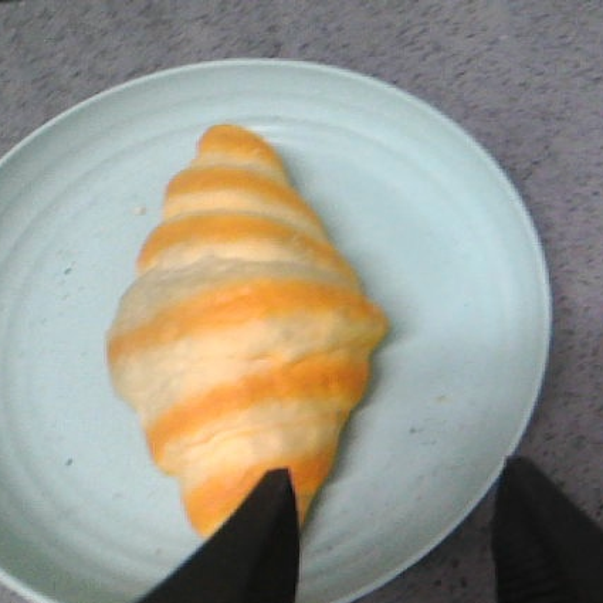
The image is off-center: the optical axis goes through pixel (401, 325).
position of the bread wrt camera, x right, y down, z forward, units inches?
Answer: -1.7, 0.3, 7.7
